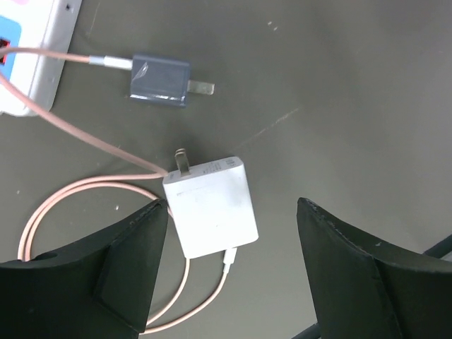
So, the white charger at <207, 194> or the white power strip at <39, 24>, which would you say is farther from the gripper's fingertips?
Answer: The white power strip.
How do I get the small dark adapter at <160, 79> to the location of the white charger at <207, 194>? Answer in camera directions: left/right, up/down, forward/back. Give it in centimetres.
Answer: Right 2.6 centimeters, down 6.8 centimeters and forward 1.9 centimeters.
